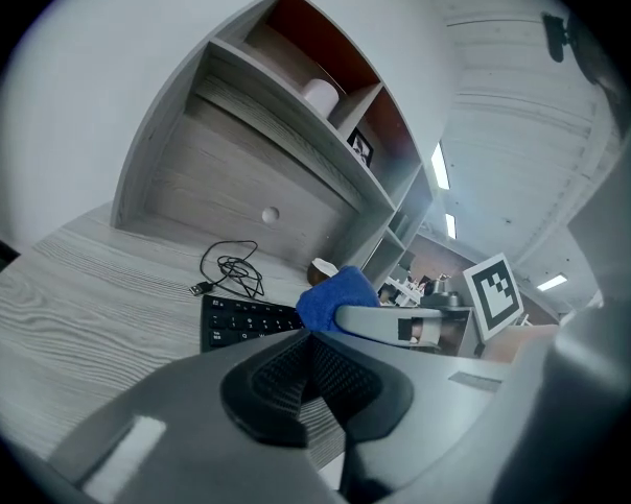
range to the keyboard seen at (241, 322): 150 mm
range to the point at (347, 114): 299 mm
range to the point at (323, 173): 434 mm
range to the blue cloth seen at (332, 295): 173 mm
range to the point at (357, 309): 145 mm
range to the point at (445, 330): 113 mm
